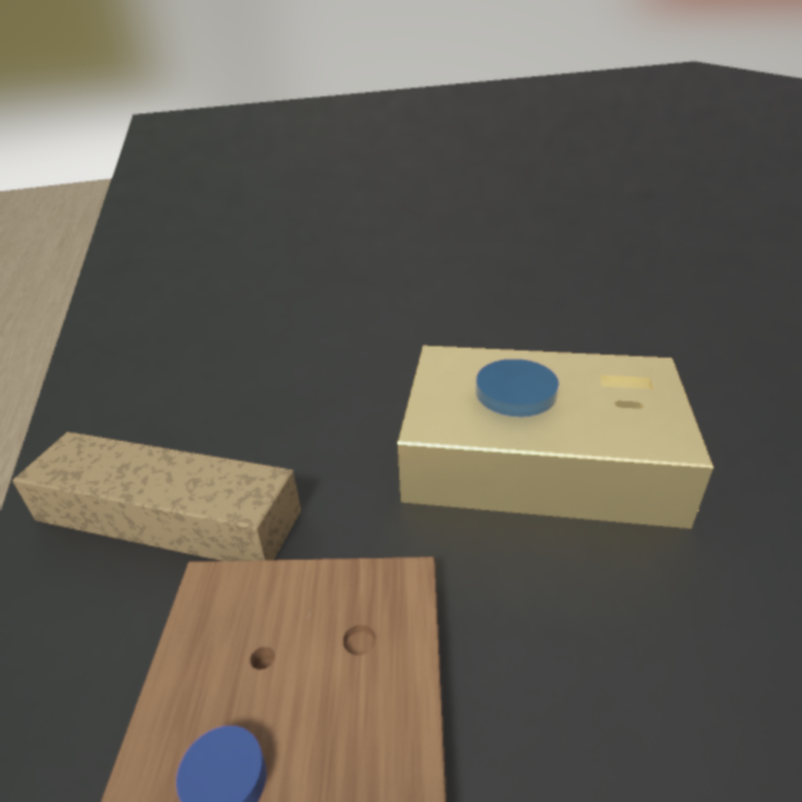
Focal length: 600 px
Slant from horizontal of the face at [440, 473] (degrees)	90
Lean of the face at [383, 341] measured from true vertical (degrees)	90
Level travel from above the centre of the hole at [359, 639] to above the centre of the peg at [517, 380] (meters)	0.129
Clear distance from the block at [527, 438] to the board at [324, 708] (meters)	0.040
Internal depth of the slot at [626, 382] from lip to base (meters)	0.003
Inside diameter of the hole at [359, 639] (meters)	0.011
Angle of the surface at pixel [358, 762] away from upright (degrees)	90
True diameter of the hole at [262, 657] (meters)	0.008
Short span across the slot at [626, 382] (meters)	0.010
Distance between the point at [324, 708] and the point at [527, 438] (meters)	0.127
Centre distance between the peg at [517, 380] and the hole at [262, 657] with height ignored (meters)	0.152
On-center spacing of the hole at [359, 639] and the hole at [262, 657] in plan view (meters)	0.032
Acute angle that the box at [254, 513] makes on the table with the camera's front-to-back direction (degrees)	73
